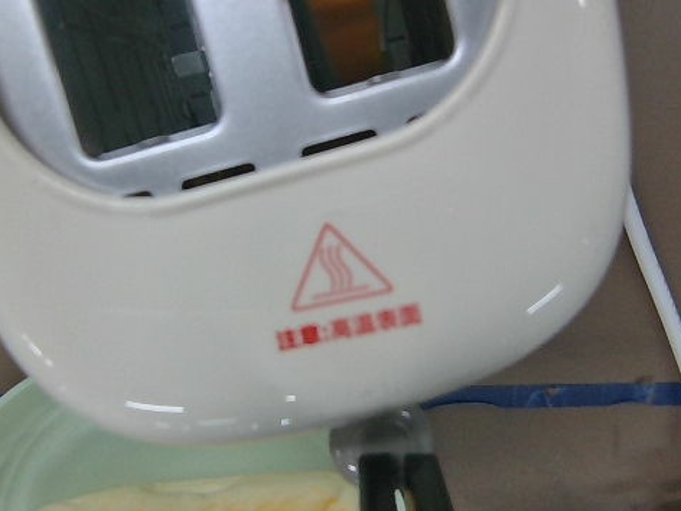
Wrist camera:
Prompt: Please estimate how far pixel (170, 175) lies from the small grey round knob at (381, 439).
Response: 8 cm

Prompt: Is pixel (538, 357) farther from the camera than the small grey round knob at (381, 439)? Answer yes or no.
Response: yes

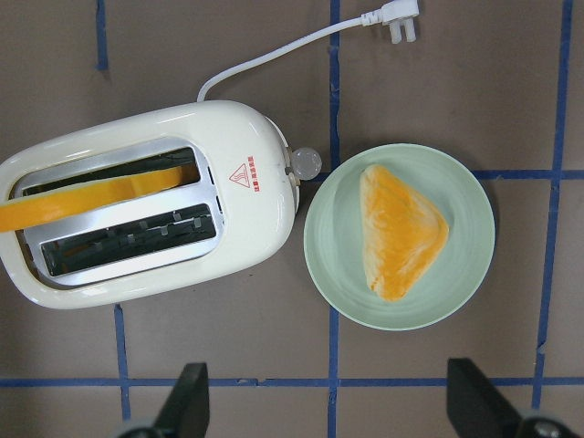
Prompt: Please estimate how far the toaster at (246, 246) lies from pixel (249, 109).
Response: 10 cm

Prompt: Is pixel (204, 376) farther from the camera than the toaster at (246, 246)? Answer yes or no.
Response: no

